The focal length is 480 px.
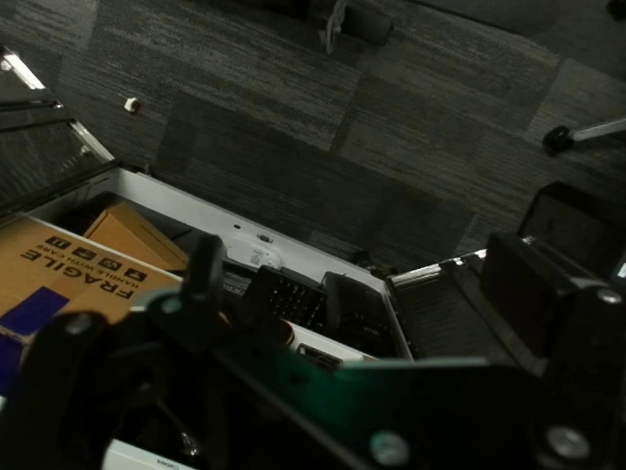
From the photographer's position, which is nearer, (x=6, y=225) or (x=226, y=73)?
(x=6, y=225)

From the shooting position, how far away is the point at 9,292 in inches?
28.62

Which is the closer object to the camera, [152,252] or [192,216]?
[152,252]

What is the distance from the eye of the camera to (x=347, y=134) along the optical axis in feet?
6.348

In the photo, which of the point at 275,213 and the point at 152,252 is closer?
the point at 152,252

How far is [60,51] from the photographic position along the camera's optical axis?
178.9 cm

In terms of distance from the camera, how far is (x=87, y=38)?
70.10 inches

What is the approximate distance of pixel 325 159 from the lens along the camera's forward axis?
1935mm

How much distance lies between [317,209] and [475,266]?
2.184ft

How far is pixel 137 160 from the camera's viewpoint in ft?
6.255

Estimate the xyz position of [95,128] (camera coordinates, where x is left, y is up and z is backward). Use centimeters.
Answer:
(87.0, 42.7, -186.4)

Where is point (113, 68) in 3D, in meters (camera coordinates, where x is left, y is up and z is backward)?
(0.774, 0.645, -1.809)

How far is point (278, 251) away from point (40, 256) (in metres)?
0.923

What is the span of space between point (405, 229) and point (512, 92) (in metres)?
0.673

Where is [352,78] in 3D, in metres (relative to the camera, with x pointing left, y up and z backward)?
(-0.149, 0.599, -1.850)

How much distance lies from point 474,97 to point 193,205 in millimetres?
1171

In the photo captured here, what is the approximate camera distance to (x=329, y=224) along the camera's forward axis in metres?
2.018

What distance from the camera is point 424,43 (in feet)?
6.133

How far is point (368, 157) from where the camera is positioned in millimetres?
1961

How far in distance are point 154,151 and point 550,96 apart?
1.581 metres

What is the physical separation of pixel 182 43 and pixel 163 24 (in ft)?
0.307
